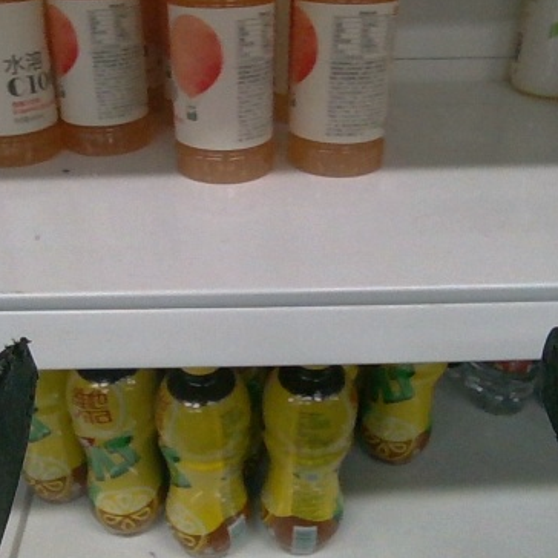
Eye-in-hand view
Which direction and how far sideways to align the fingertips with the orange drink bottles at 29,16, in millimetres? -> The left/right gap between the gripper fingers and the orange drink bottles at 29,16 measures 126mm left.
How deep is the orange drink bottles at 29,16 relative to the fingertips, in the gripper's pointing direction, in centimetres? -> Measured along the approach axis, the fingertips are short of the orange drink bottles at 29,16 by 31.7cm.
